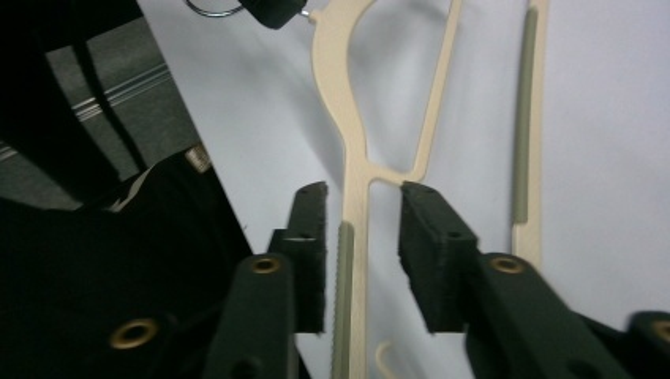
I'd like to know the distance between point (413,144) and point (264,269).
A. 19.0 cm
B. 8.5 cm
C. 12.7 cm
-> C
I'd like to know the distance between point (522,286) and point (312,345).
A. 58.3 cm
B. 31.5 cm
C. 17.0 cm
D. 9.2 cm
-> D
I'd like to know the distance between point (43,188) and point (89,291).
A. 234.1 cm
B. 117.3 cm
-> B
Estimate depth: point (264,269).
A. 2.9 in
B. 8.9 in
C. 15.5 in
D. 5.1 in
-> A
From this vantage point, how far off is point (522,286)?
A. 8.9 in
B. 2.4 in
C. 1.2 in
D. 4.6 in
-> B
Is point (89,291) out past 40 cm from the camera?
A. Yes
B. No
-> B
